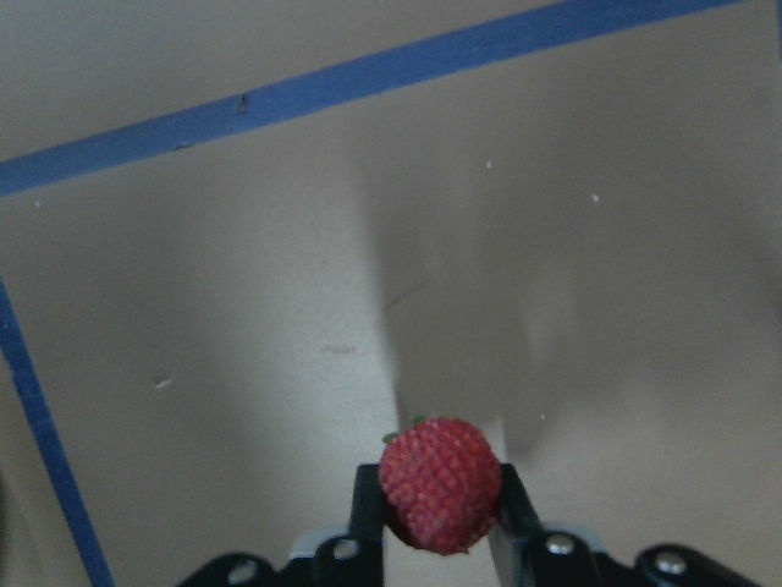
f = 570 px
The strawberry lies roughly 0.03 metres from the fingertips.
